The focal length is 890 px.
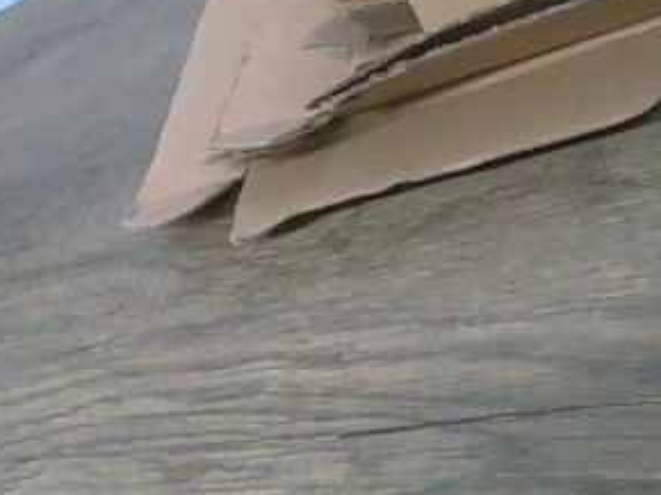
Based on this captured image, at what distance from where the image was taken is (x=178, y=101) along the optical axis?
437mm

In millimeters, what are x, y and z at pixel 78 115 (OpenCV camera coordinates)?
(-145, -76, 504)

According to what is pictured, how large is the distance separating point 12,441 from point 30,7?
407 mm

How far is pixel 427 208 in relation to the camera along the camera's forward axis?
306 mm

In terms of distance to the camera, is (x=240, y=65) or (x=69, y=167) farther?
(x=69, y=167)

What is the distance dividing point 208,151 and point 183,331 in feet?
0.30

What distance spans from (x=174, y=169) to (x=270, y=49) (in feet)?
0.23

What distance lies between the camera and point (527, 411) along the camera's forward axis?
0.24 metres

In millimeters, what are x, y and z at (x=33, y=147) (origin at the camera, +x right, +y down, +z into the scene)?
(-175, -59, 515)

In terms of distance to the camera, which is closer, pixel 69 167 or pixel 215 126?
pixel 215 126

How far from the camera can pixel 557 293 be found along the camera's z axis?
0.26m

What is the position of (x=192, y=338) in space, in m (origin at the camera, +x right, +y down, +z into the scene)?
(-0.053, 0.035, 0.336)

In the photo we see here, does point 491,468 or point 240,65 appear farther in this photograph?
point 240,65

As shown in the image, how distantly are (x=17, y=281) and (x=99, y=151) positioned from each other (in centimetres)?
8.1

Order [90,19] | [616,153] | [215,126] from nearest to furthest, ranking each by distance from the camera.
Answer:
1. [616,153]
2. [215,126]
3. [90,19]

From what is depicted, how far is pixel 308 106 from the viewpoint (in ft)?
1.08

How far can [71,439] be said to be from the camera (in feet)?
1.13

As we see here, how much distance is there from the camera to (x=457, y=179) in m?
0.30

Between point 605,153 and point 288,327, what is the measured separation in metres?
0.12

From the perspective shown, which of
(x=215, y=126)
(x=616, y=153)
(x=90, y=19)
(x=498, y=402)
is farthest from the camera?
(x=90, y=19)

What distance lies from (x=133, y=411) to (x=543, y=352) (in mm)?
160

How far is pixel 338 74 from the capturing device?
36.3 centimetres

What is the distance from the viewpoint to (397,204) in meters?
0.32
